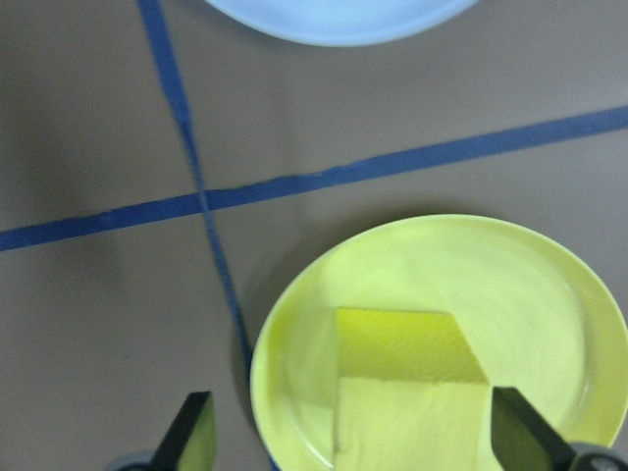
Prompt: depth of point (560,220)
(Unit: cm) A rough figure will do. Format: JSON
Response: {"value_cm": 22}

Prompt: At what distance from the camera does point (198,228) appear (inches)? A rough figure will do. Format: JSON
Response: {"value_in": 9}

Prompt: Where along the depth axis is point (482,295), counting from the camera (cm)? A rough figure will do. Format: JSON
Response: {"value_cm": 23}

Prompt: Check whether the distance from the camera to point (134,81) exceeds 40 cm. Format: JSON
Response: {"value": false}

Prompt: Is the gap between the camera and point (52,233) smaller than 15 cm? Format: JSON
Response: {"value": false}

